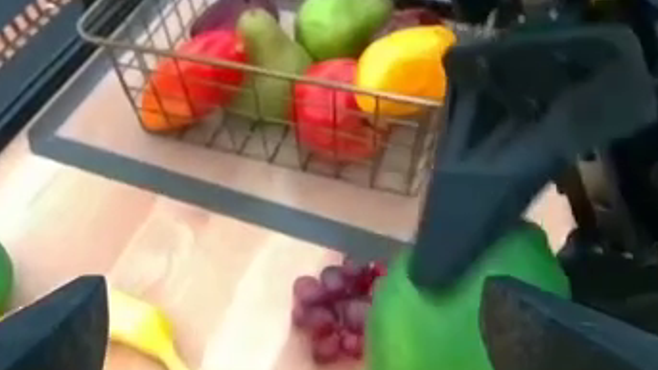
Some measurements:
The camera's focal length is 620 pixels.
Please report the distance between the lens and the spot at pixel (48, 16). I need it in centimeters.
206.5 cm
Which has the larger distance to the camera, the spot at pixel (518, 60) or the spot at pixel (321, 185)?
The spot at pixel (321, 185)
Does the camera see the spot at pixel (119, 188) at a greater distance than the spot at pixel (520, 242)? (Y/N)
Y
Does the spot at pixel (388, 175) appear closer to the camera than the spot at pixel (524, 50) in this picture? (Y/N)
N
